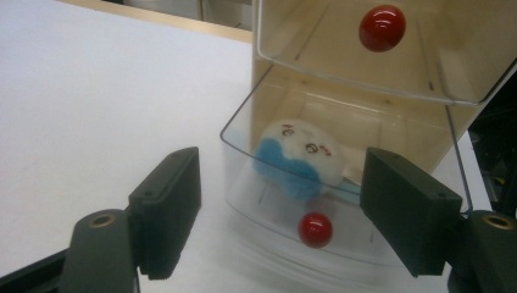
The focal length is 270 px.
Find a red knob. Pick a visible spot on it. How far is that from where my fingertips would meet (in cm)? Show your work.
Where the fingertips would meet: pixel (279, 161), depth ~ 11.2 cm
Red knob: pixel (382, 28), depth ~ 10.2 cm
Ahead = object depth - fingertip depth = 10.2 - 11.2 = -1.0 cm
Right of the fingertips ~ 3.9 cm
Down from the fingertips ~ -5.2 cm
Straight-line distance = sqrt(ahead**2 + right**2 + down**2) = sqrt((-1.0)**2 + 3.9**2 + (-5.2)**2) = 6.6 cm
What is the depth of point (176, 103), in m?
0.295
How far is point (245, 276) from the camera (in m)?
0.172
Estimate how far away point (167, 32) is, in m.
0.425
